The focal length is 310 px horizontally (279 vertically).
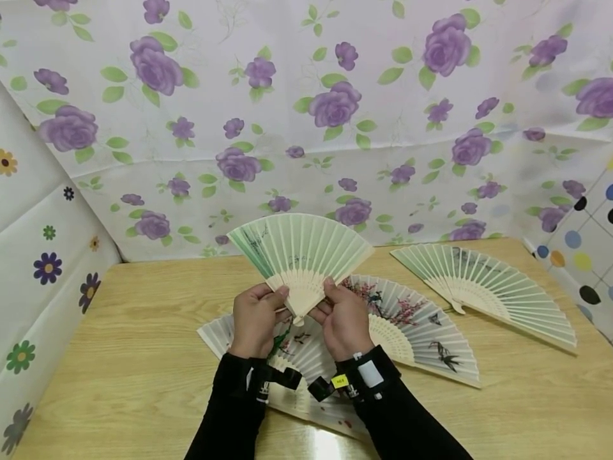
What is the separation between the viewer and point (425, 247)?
0.776 m

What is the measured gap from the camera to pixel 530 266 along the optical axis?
744 mm

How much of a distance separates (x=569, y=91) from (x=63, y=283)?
95.7 centimetres

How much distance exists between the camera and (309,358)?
0.559 metres

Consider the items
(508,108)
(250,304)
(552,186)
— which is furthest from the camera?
(552,186)

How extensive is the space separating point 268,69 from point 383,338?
54.2 cm

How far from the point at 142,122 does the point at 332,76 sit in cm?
33.7

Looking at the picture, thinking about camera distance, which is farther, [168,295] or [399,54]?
[168,295]

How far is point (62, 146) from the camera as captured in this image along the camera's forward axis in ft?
1.643

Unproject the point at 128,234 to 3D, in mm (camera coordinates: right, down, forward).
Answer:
(-403, 13, 684)

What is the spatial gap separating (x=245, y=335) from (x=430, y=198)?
0.500 m

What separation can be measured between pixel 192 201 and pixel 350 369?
0.465m

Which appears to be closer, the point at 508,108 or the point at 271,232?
the point at 271,232

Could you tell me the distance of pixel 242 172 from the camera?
0.611 metres

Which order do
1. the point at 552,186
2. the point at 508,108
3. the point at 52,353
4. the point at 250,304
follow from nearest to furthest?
the point at 250,304, the point at 52,353, the point at 508,108, the point at 552,186

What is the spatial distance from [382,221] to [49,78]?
65.9 centimetres

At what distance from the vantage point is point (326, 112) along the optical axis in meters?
0.541

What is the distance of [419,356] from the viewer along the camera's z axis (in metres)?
0.558

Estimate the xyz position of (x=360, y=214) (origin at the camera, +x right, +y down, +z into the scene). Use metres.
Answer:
(0.120, -0.039, 0.715)

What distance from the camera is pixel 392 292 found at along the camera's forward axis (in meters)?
0.669

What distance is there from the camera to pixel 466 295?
66.1 centimetres

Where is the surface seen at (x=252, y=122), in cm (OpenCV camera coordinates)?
(-9.4, -20.8, 54.3)

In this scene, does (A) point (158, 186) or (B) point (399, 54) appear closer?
(B) point (399, 54)
